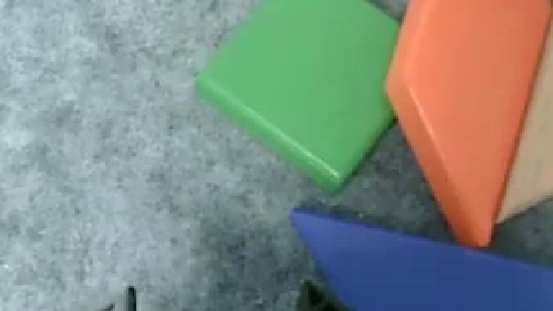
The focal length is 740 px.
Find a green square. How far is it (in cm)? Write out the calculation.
Pixel: (298, 72)
Endpoints: (247, 18), (386, 126)
Span in the image = sqrt((386 - 247)**2 + (126 - 18)**2) = 176 px
True span ~ 3.2 cm
Depth = focal length * true span / span in the image = 740 * 3.2 / 176 = 13.5 cm
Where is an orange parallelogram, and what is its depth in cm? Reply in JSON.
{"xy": [476, 20], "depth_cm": 12.3}
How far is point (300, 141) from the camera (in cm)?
13.0
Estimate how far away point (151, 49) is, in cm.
15.3
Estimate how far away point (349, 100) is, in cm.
13.0
